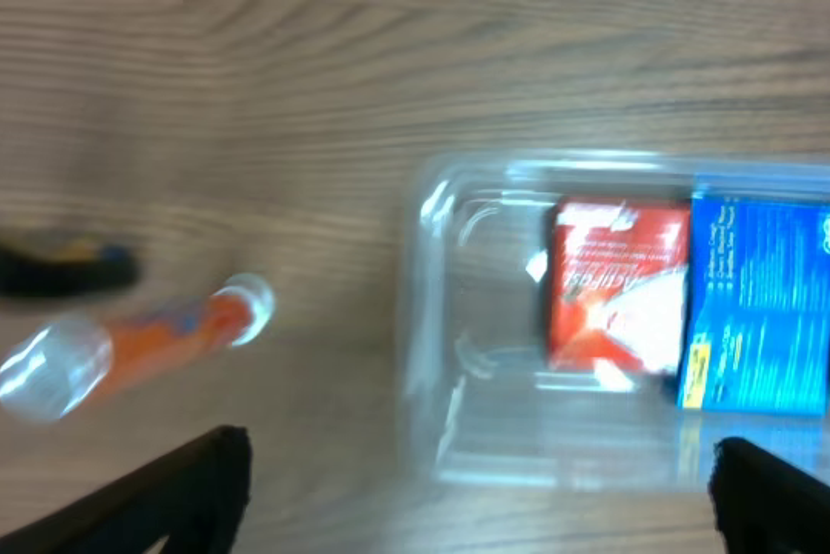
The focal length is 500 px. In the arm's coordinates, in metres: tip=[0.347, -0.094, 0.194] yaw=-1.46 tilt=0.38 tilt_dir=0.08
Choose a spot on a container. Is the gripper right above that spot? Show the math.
Container: at (434, 333)
Going straight down, the gripper lands at: (475, 311)
Offset right in the picture ≈ -0.025 m
Offset up in the picture ≈ -0.012 m
Picture right, in the arm's axes = (cos(yaw), sin(yaw)) = (cos(-1.46), sin(-1.46)) = (0.111, -0.994)
Picture up, in the arm's axes = (-sin(yaw), cos(yaw)) = (0.994, 0.111)
Move = offset right × picture right + offset up × picture up = -0.025 × (0.111, -0.994) + (-0.012) × (0.994, 0.111) = (-0.015, 0.024) m
Goal = tip + move = (0.347, -0.094) + (-0.015, 0.024) = (0.332, -0.070) m
Distance to move = √((-0.015)² + 0.024²) = 0.028 m
Lined up (within 0.02 m)? 0.028 ≥ 0.02, so no
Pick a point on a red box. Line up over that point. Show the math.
Red box: at (615, 293)
Going straight down, the gripper lands at: (475, 311)
Offset right in the picture ≈ 0.072 m
Offset up in the picture ≈ 0.015 m
Picture right, in the arm's axes = (cos(yaw), sin(yaw)) = (cos(-1.46), sin(-1.46)) = (0.111, -0.994)
Picture up, in the arm's axes = (-sin(yaw), cos(yaw)) = (0.994, 0.111)
Move = offset right × picture right + offset up × picture up = 0.072 × (0.111, -0.994) + 0.015 × (0.994, 0.111) = (0.023, -0.070) m
Goal = tip + move = (0.347, -0.094) + (0.023, -0.070) = (0.370, -0.164) m
Distance to move = √(0.023² + (-0.070)²) = 0.074 m
Already lined up (within 0.02 m)? 0.074 ≥ 0.02, so no
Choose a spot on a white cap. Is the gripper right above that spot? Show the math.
White cap: at (56, 370)
Going straight down, the gripper lands at: (475, 311)
Offset right in the picture ≈ -0.137 m
Offset up in the picture ≈ -0.002 m
Picture right, in the arm's axes = (cos(yaw), sin(yaw)) = (cos(-1.46), sin(-1.46)) = (0.111, -0.994)
Picture up, in the arm's axes = (-sin(yaw), cos(yaw)) = (0.994, 0.111)
Move = offset right × picture right + offset up × picture up = -0.137 × (0.111, -0.994) + (-0.002) × (0.994, 0.111) = (-0.017, 0.136) m
Goal = tip + move = (0.347, -0.094) + (-0.017, 0.136) = (0.330, 0.042) m
Distance to move = √((-0.017)² + 0.136²) = 0.137 m
Lined up (within 0.02 m)? 0.137 ≥ 0.02, so no
